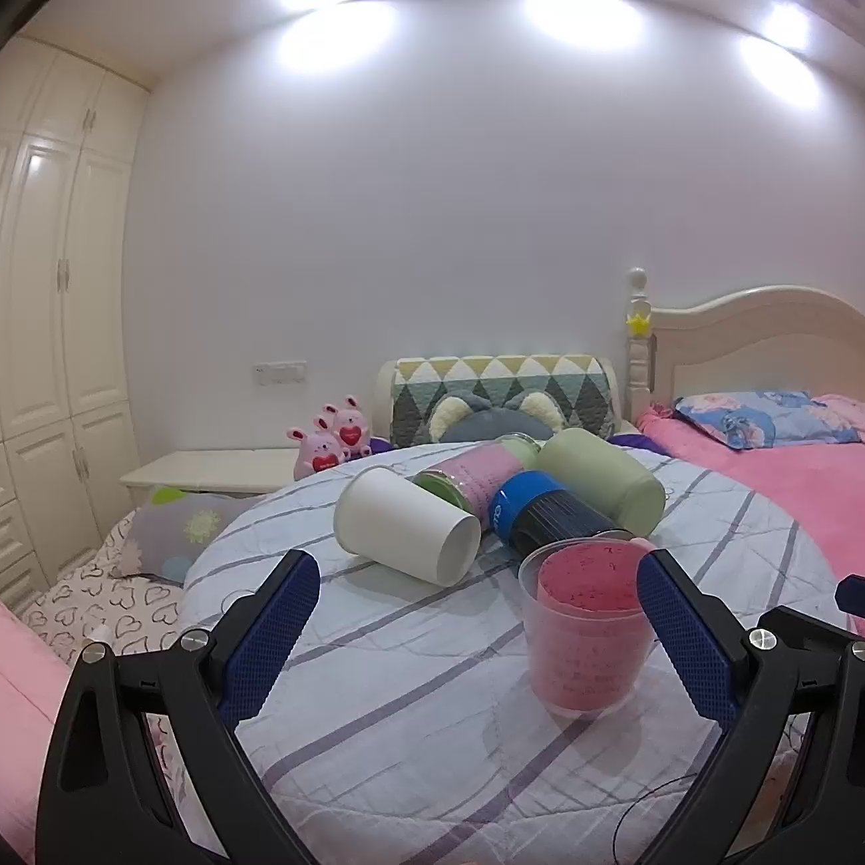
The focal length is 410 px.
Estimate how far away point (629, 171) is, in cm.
115.8
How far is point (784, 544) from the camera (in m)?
0.26
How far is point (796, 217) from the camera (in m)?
1.14
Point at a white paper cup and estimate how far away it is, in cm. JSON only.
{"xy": [386, 521], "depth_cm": 26.3}
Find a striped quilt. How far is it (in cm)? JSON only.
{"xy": [401, 737], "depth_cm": 14.3}
